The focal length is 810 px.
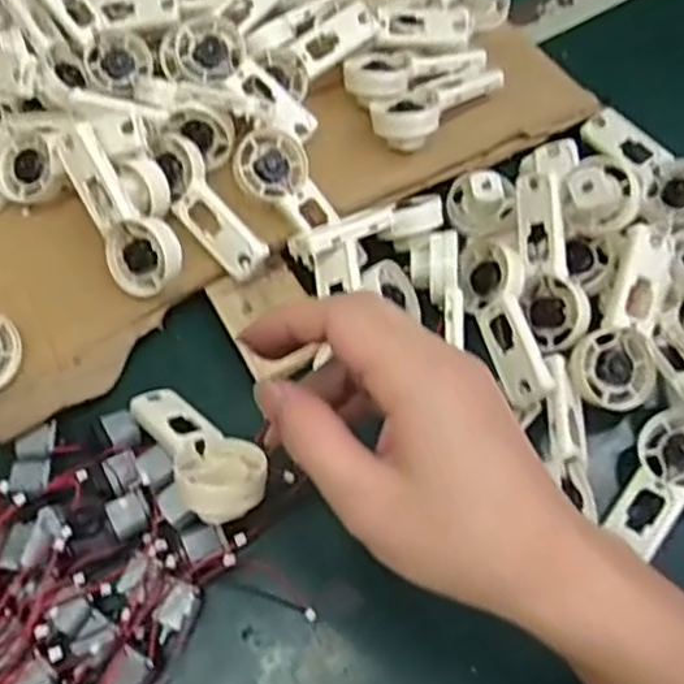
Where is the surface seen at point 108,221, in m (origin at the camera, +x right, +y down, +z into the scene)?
(-0.121, -0.063, 0.407)

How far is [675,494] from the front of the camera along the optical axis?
15.07 inches

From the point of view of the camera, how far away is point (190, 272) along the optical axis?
0.428 m

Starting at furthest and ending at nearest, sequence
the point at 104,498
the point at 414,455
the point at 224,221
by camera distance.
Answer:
1. the point at 224,221
2. the point at 104,498
3. the point at 414,455

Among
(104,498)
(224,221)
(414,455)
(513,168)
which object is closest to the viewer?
(414,455)

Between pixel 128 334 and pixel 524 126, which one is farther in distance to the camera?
pixel 524 126

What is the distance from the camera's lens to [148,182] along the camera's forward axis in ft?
1.357

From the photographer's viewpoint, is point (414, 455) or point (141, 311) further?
point (141, 311)

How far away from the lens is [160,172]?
417 millimetres

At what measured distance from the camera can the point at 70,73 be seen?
46.2 centimetres

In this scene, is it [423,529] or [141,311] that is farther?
[141,311]

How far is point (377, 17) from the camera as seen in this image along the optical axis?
487 mm

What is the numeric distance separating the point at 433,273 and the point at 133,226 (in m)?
0.157

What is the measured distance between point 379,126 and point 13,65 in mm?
211

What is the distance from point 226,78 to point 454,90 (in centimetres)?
13.3

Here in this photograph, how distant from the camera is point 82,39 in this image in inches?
17.99

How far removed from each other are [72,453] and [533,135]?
32.4 cm

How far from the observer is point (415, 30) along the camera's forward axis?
1.581ft

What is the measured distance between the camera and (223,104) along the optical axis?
428 millimetres

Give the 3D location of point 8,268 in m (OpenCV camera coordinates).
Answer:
(-0.185, -0.041, 0.433)

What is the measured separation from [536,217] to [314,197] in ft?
0.389

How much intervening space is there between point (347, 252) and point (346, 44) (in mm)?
142

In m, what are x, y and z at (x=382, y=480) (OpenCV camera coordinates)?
(0.013, 0.045, 0.271)
